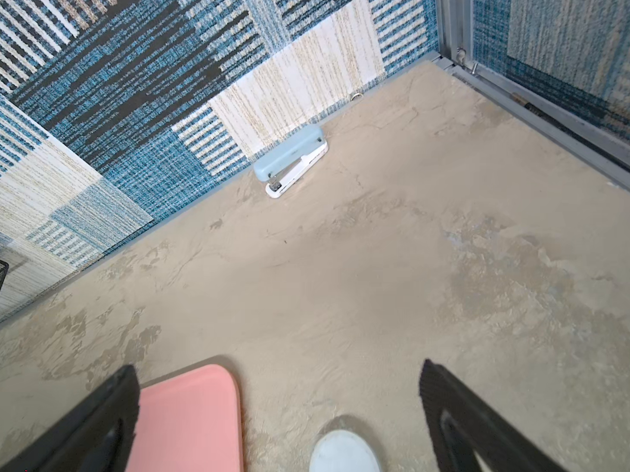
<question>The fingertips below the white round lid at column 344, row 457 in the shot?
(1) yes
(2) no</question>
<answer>2</answer>
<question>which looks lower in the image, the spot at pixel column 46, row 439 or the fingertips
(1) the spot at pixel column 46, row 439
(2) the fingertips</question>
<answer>1</answer>
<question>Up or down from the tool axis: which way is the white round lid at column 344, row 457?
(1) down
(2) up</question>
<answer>1</answer>
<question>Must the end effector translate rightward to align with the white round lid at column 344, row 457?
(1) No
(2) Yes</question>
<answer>2</answer>
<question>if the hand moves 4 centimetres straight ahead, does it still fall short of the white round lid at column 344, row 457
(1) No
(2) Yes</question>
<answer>2</answer>
